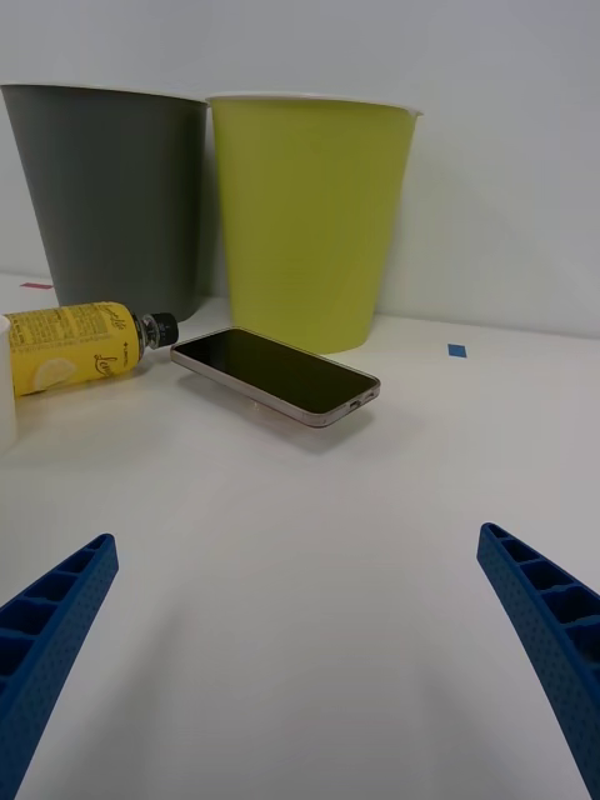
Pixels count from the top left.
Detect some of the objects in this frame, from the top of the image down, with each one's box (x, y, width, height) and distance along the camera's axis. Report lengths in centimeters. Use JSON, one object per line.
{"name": "dark gray bin", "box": [1, 85, 205, 235], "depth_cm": 46.0}
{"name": "yellow-green bin", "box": [209, 95, 209, 257], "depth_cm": 43.1}
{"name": "yellow bottle", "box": [5, 302, 174, 94], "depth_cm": 38.3}
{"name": "black smartphone", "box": [171, 328, 209, 100], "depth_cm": 34.9}

